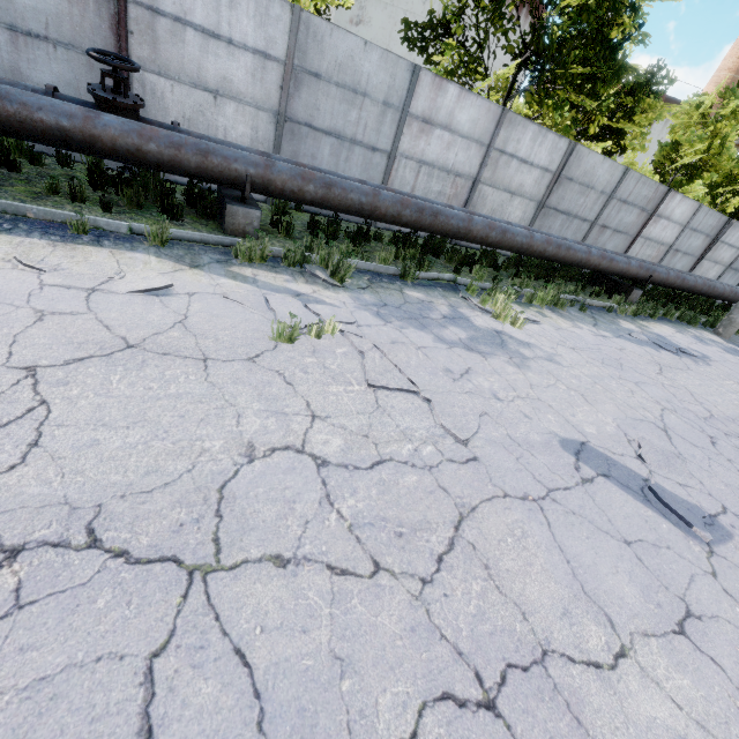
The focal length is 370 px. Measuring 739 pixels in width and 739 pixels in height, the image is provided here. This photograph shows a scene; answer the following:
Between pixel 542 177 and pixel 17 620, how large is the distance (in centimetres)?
1423

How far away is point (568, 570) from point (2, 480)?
352 cm

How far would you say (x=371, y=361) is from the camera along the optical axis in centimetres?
412

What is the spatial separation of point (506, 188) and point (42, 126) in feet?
36.3

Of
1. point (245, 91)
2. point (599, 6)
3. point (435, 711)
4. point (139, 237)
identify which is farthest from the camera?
point (599, 6)

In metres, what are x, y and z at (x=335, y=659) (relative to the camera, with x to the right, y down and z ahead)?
(-0.16, 1.38, 1.76)

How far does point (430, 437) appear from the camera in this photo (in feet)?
11.1

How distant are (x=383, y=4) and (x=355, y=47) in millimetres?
72882

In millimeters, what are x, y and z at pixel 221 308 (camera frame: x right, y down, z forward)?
(-1688, -690, 4203)

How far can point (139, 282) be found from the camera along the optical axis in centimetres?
407

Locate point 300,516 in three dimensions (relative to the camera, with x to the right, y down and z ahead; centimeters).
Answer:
(-43, 93, 233)

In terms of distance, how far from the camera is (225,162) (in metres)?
5.75

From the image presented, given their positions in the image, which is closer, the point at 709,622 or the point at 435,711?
the point at 435,711

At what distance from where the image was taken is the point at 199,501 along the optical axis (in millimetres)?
2217

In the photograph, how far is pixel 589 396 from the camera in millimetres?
5152

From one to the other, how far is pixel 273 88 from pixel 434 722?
10.0m

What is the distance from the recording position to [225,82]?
24.5ft

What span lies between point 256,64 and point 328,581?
30.8 feet

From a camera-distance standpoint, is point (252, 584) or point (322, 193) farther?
point (322, 193)

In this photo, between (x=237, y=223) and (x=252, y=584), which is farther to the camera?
(x=237, y=223)

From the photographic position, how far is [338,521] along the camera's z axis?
238cm

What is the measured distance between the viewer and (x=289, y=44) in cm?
746

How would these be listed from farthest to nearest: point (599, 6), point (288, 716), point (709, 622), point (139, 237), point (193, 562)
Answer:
point (599, 6) > point (139, 237) > point (709, 622) > point (193, 562) > point (288, 716)
